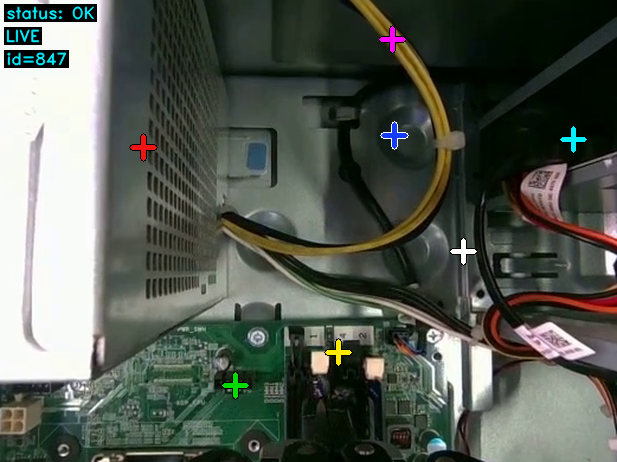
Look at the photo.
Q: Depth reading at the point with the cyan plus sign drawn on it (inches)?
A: 5.6 inches.
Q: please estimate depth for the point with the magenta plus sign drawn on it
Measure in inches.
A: 5.1 inches.
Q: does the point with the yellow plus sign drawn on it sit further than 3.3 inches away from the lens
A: Yep.
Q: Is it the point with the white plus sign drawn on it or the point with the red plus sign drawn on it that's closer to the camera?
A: The point with the red plus sign drawn on it.
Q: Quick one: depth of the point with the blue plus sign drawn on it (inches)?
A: 8.5 inches.
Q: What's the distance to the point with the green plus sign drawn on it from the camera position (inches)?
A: 7.4 inches.
